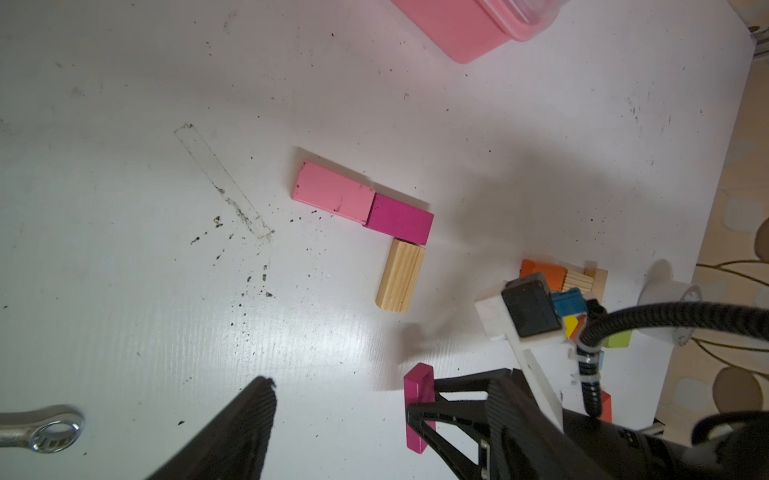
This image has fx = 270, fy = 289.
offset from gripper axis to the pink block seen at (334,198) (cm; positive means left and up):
(3.8, 2.2)
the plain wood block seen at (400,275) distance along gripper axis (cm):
13.9
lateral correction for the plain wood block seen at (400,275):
right
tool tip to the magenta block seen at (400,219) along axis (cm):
15.1
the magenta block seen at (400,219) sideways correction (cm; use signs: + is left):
-1.5
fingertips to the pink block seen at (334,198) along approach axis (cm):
13.4
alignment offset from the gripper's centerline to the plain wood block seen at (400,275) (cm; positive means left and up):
(-1.5, -4.8)
